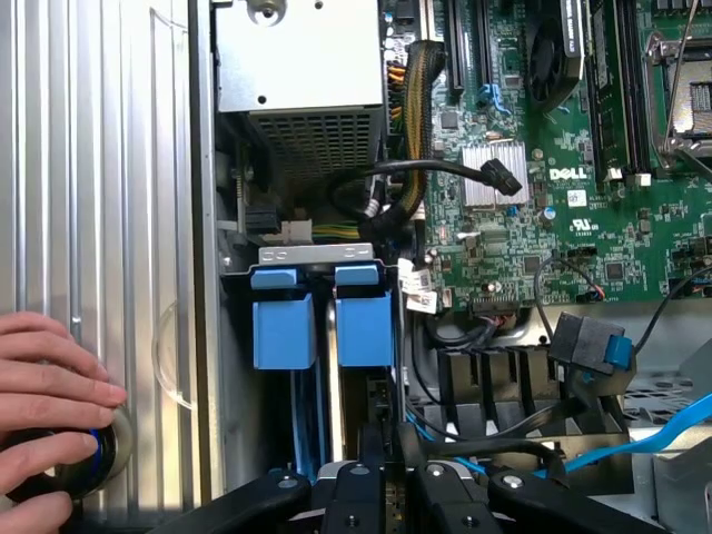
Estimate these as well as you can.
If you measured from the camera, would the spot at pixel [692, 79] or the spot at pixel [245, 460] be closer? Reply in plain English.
The spot at pixel [245, 460] is the nearer one.

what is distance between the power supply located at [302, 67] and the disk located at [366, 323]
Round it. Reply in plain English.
The distance is about 10 centimetres.

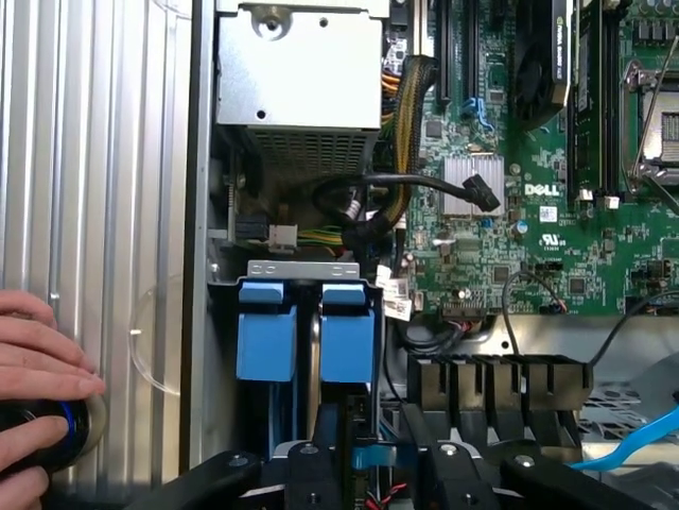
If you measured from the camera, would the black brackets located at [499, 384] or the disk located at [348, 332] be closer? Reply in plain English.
The disk is the nearer one.

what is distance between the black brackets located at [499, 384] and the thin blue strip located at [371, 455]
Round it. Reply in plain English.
The distance is about 11 centimetres.

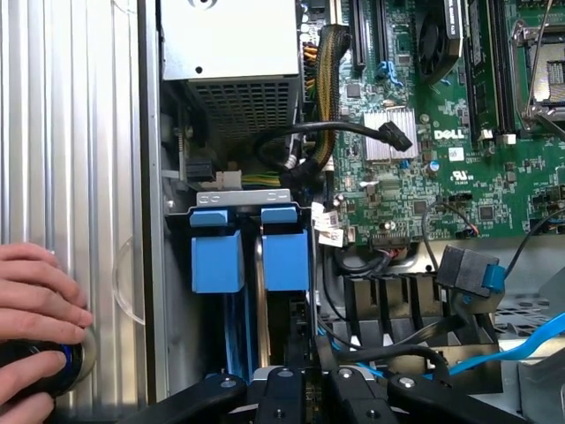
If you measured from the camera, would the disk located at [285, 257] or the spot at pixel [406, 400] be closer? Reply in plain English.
The spot at pixel [406, 400] is the nearer one.

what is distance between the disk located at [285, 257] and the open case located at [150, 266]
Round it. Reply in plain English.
The distance is about 6 centimetres.

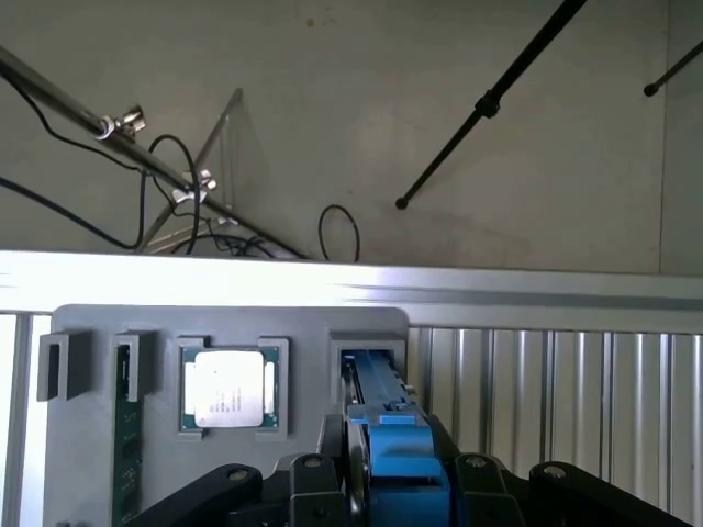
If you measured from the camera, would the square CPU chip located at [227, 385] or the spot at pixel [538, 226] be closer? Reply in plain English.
The square CPU chip located at [227, 385] is the nearer one.

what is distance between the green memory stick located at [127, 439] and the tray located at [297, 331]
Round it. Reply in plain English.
The distance is about 11 centimetres.

